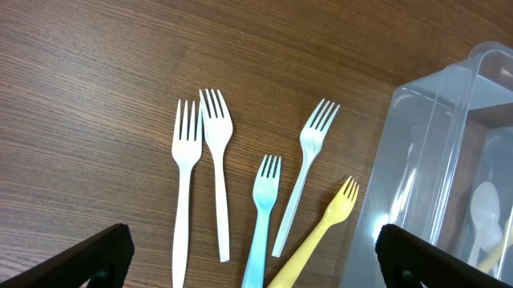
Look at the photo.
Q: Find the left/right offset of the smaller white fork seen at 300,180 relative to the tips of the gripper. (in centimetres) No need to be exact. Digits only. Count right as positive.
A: 5
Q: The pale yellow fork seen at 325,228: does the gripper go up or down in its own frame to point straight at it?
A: down
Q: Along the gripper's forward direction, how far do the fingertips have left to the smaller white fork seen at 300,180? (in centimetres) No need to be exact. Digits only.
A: 15
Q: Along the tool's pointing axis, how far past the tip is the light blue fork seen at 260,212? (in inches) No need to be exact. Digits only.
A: 5
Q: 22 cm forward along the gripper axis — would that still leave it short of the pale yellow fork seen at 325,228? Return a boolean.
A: false
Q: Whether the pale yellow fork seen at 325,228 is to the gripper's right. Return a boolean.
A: true
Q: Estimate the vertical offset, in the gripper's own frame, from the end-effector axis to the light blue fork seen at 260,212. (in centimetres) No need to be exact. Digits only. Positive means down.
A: 10
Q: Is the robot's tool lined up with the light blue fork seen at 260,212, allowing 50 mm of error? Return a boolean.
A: false
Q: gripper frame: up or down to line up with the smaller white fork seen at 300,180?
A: down
